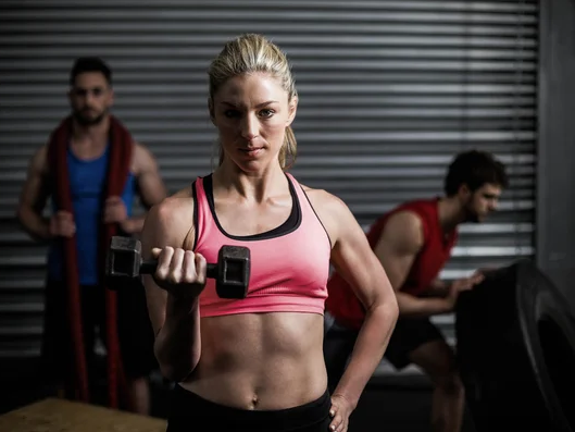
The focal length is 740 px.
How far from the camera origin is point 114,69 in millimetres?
3900

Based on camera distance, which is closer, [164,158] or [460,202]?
[460,202]

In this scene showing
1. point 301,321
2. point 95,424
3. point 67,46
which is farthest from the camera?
point 67,46

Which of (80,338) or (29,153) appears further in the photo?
(29,153)

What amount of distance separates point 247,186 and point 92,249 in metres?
1.69

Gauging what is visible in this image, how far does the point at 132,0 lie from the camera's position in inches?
153

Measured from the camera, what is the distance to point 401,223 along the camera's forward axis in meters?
2.74

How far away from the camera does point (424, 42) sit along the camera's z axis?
3930 mm

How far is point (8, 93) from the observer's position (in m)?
3.87

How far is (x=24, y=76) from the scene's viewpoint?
3.87 meters

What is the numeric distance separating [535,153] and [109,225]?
232 cm

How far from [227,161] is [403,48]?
2.60 m

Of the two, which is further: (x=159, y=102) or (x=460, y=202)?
(x=159, y=102)

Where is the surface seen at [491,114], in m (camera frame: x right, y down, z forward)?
(1.10, -0.54, 3.97)

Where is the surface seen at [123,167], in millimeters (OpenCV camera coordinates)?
(-679, -202, 3071)

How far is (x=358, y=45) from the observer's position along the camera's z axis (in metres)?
3.92

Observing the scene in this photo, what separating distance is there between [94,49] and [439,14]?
183 cm

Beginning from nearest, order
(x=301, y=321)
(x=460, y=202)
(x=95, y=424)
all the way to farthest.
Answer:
(x=301, y=321), (x=95, y=424), (x=460, y=202)

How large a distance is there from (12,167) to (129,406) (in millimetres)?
1518

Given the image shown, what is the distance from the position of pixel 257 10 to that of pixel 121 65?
773mm

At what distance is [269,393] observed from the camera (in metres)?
1.51

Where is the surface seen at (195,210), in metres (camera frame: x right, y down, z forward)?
(-0.19, -0.01, 1.51)

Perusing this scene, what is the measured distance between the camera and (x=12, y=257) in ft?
12.7
